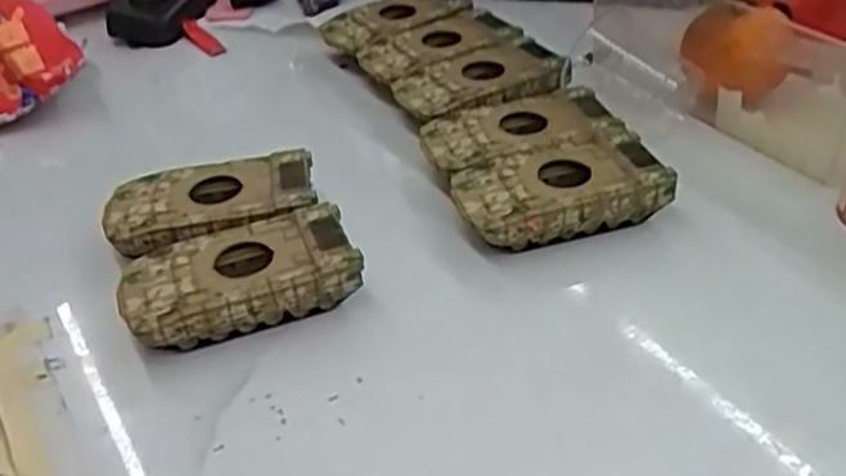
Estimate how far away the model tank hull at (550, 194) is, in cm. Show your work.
Endpoints: (462, 217), (674, 169)
Real size: about 10.2 cm
Apparent size = sqrt((674 - 462)^2 + (217 - 169)^2) = 217 px
Focal length: about 840 px
Depth = focal length * real size / apparent size = 840 * 10.2 / 217 = 39.5 cm
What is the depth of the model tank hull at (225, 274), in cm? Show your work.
Endpoints: (120, 316), (359, 249)
Real size: about 10.6 cm
Apparent size = sqrt((359 - 120)^2 + (316 - 249)^2) = 248 px
Depth = focal length * real size / apparent size = 840 * 10.6 / 248 = 35.9 cm
